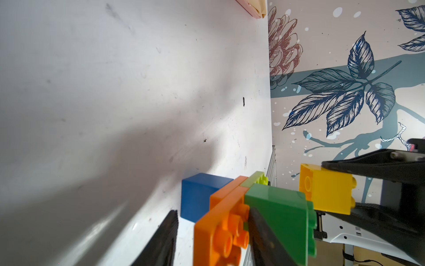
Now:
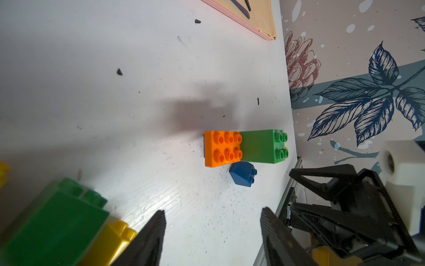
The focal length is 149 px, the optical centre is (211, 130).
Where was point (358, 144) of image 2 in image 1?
[327, 135]
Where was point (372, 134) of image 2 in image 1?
[341, 126]
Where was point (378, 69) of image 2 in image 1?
[356, 62]
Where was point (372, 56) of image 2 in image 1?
[353, 47]
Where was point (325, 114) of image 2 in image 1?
[302, 104]
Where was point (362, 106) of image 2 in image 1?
[336, 99]
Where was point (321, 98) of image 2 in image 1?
[299, 87]
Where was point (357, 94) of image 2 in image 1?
[333, 86]
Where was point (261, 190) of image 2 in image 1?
hidden
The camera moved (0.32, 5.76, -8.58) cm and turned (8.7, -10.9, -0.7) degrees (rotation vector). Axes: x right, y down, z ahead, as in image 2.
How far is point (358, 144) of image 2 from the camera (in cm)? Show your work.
Match in image 1: (327, 135)
Lens distortion: small
With the camera's turn undone = (327, 135) rotated by (-8.7, 10.9, 0.7) degrees = (384, 163)
Shift in x = 384 − 358 = 26 px
Pixels from centre = 384 − 211 = 173 px
Depth = (focal length × move right − pixels from centre × move ahead) ÷ shift = (149 × 0.32 − 173 × (-8.58)) ÷ 26 = (47.68 − (-1484.34)) ÷ 26 = 1532.02 ÷ 26 = 58.9 cm
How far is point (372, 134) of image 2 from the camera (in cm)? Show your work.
Match in image 1: (341, 126)
Lens distortion: small
With the camera's turn undone = (341, 126) rotated by (-8.7, 10.9, 0.7) degrees = (403, 153)
Shift in x = 403 − 372 = 31 px
Pixels from centre = 403 − 211 = 192 px
Depth = (focal length × move right − pixels from centre × move ahead) ÷ shift = (149 × 0.32 − 192 × (-8.58)) ÷ 31 = (47.68 − (-1647.36)) ÷ 31 = 1695.04 ÷ 31 = 54.7 cm
